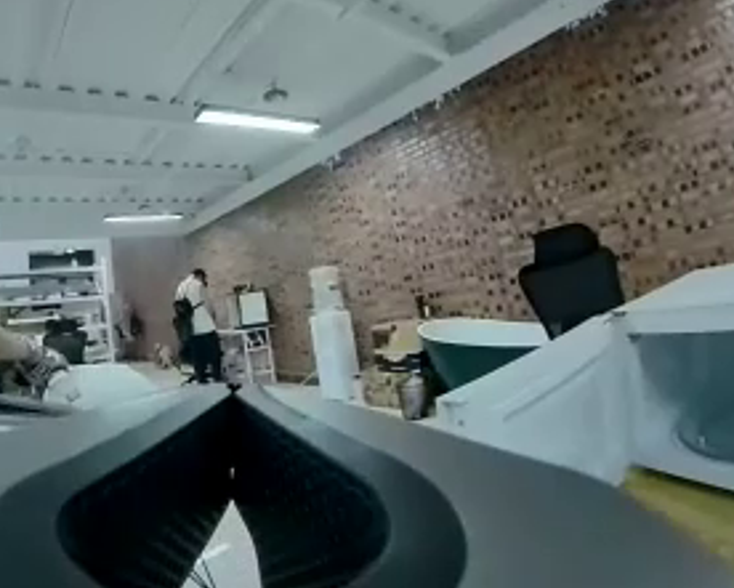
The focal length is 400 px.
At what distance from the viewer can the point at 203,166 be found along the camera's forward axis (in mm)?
4531

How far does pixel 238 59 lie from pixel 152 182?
243.4 cm

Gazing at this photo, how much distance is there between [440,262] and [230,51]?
7.928ft

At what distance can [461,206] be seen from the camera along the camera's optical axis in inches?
131.98

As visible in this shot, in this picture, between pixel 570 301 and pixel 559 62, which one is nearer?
pixel 570 301

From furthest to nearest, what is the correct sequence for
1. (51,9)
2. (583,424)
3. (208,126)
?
(208,126)
(51,9)
(583,424)

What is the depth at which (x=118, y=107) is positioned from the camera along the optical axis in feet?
8.57

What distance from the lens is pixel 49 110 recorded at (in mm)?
2204

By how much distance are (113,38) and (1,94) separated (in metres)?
1.07

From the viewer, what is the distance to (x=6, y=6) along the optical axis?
1272 millimetres

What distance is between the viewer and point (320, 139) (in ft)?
13.75

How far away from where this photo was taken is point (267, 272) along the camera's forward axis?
5.21 m

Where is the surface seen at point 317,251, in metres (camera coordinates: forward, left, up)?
(4.532, 0.539, 0.470)

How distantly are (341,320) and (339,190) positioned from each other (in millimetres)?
1354

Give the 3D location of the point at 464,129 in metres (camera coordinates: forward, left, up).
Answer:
(3.203, -0.844, 1.303)

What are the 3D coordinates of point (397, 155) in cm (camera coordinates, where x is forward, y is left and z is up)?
(365.5, -32.0, 125.5)

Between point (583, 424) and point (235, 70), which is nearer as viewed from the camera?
point (583, 424)

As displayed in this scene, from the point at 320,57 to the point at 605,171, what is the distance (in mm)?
2270

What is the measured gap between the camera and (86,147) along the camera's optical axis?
3.29m

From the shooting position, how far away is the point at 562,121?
271.9cm

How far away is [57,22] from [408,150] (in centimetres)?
300.6

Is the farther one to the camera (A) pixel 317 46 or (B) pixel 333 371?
(B) pixel 333 371

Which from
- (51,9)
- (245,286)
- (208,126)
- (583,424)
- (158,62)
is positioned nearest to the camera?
(583,424)
